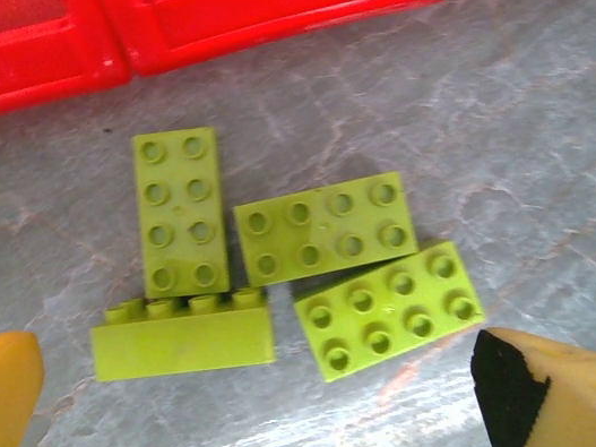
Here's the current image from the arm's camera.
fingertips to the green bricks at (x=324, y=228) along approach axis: 2.9in
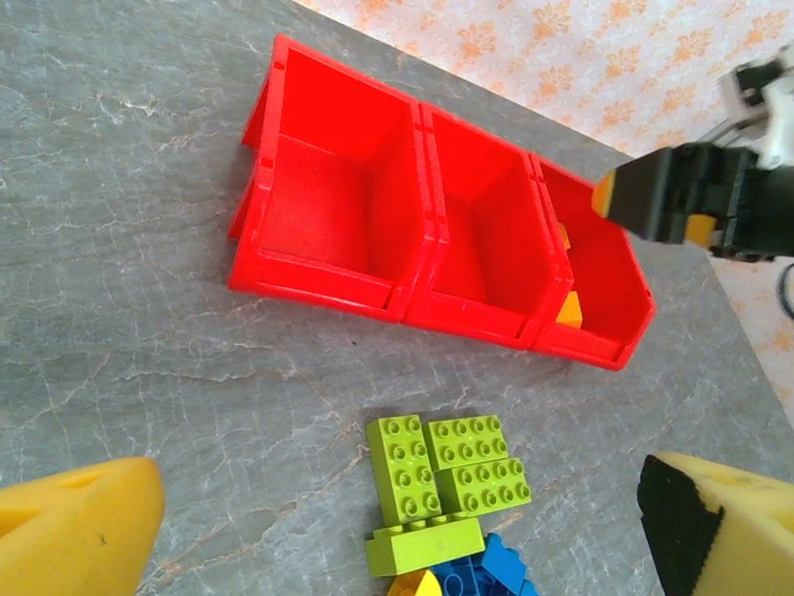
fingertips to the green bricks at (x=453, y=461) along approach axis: 6.9in
